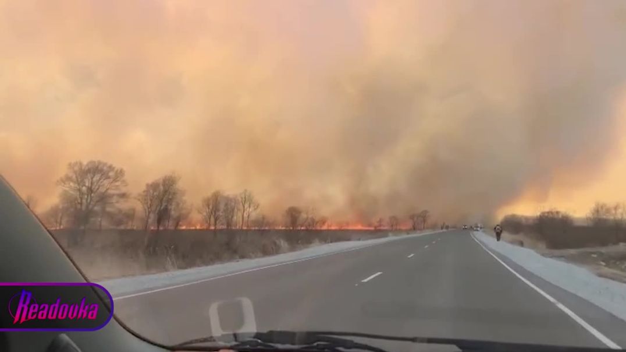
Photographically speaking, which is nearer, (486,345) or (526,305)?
(486,345)

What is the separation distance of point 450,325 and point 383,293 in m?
4.01

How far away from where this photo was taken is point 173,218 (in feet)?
75.6

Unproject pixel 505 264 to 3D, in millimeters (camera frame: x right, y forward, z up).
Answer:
(8228, 22484, -3760)

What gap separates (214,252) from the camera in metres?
26.8

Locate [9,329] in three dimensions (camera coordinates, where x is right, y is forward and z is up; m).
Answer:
(-1.48, 2.58, -0.75)

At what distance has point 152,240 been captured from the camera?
21.7 metres

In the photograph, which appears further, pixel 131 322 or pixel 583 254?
pixel 583 254

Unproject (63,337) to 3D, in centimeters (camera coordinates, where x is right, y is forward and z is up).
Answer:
(-131, 276, -84)

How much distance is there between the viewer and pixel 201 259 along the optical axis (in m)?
24.0

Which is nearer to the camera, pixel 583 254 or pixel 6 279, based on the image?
pixel 6 279

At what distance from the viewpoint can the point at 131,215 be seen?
1656 cm

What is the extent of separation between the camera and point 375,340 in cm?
430

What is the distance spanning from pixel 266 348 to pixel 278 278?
11442 millimetres

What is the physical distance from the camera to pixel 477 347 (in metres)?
4.02

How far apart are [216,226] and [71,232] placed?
83.8 ft

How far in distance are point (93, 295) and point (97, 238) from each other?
11.1 meters

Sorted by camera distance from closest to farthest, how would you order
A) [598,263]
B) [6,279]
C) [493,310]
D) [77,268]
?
[6,279] < [77,268] < [493,310] < [598,263]

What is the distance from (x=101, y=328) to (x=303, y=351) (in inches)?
57.9

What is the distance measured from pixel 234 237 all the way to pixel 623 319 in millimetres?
25271

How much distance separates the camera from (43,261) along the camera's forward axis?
2.92 m

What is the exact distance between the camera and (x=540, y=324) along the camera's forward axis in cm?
789

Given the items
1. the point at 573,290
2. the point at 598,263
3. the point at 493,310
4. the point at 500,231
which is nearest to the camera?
the point at 493,310
